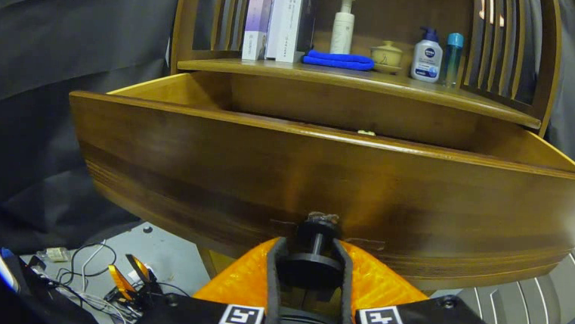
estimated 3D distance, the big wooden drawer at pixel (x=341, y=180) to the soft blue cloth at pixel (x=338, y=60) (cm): 37.5
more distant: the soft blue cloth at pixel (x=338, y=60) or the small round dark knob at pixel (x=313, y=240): soft blue cloth
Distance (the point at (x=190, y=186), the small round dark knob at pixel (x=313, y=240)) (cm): 9.3
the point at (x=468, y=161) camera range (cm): 10.8
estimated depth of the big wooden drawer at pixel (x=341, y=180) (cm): 13.2
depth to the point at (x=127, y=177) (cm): 18.7
